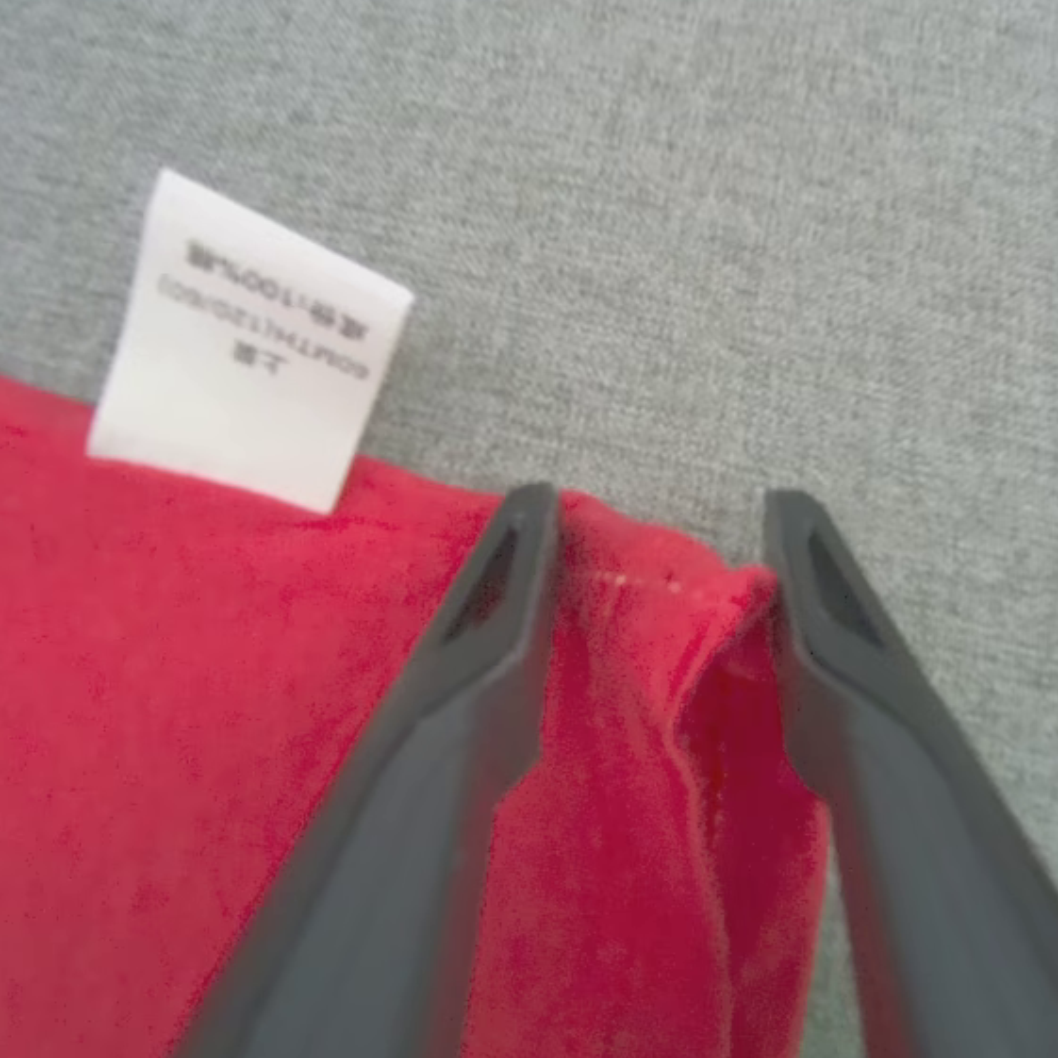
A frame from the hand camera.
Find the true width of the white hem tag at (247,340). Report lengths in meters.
0.026
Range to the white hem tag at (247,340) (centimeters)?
9.4
